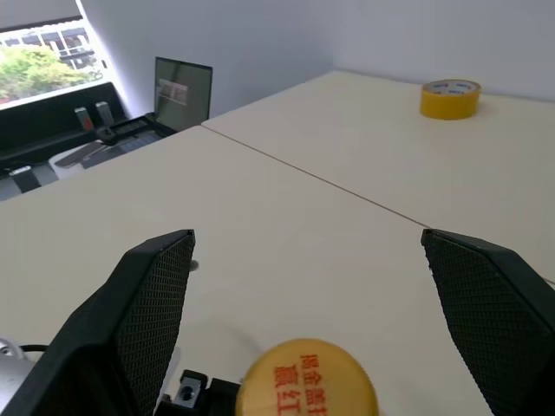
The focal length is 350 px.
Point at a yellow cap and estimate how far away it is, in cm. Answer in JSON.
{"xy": [309, 377], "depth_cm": 10.2}
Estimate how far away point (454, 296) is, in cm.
8.6
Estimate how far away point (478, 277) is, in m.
0.076
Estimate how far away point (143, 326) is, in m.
0.067
